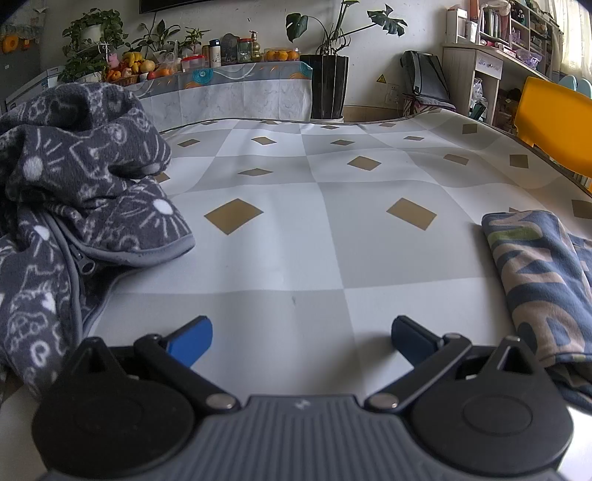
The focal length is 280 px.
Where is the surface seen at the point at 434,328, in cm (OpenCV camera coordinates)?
(8.2, 4.4, 15.3)

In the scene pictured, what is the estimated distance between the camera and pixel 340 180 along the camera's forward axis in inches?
13.56

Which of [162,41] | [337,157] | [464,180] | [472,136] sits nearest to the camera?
[464,180]

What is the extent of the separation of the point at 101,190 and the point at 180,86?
1500 millimetres

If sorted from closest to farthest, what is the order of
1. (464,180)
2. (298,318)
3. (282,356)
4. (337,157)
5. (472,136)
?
(282,356)
(298,318)
(464,180)
(337,157)
(472,136)

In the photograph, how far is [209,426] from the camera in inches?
1.84

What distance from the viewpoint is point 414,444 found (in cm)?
4.2

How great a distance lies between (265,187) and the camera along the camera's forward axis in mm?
308

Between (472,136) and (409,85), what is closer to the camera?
(472,136)

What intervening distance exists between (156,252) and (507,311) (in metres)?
0.244

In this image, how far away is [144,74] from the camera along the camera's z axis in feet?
3.868

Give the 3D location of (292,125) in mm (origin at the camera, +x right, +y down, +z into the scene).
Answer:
(-27, -360, 703)

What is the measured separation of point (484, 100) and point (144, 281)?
81.39 inches

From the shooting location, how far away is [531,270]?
159mm

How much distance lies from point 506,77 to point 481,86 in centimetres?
61.8

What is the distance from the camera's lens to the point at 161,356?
0.242 feet

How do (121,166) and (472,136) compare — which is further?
(472,136)

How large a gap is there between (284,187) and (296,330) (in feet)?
0.630

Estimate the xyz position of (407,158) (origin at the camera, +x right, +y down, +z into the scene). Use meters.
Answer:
(0.180, -0.168, 0.428)

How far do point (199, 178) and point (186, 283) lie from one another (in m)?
0.277

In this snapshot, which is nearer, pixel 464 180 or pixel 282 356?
pixel 282 356

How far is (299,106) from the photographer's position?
1387 mm

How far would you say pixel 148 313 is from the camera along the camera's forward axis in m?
0.161
